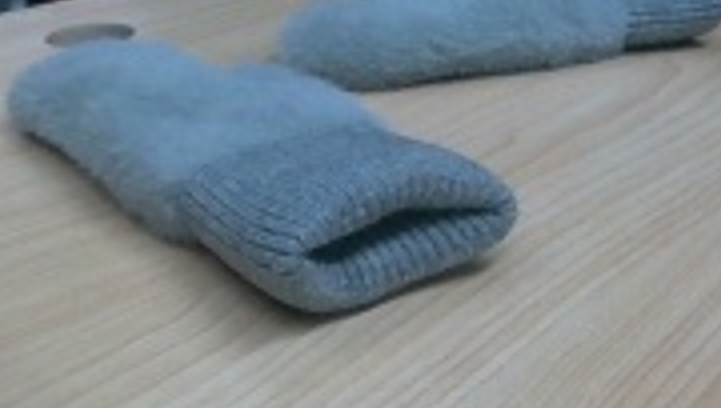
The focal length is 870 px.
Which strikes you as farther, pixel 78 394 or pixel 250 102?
pixel 250 102

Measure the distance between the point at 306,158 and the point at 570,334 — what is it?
86 mm

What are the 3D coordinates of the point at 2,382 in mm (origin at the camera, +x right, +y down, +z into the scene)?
(-89, 44, 209)

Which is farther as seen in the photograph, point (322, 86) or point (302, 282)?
point (322, 86)

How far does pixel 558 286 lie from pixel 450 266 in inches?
1.24

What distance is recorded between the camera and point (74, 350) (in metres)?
0.22

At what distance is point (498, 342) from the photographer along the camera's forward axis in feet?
0.75

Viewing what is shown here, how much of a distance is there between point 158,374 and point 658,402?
0.12m

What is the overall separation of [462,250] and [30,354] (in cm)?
12.0

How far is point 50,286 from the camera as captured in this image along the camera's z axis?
24.8 centimetres

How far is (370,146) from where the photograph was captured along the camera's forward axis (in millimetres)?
252

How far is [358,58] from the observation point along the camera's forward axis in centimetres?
39.1

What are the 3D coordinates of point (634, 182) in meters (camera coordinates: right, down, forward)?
(0.097, -0.008, 0.316)

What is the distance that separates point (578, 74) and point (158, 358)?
27.4 centimetres

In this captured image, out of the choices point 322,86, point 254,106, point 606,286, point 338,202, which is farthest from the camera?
point 322,86

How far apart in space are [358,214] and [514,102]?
181 mm

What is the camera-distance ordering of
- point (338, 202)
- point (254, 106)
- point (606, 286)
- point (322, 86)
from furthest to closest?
point (322, 86)
point (254, 106)
point (606, 286)
point (338, 202)

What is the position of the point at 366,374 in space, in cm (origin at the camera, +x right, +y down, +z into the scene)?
(0.1, 4.2, 21.5)

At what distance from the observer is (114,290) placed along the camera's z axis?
0.25m

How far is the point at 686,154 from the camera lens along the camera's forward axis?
0.34 meters

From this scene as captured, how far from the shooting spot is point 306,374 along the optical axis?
0.704ft

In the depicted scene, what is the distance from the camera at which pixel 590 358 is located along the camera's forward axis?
222mm

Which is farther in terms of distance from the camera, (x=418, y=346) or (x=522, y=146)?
(x=522, y=146)
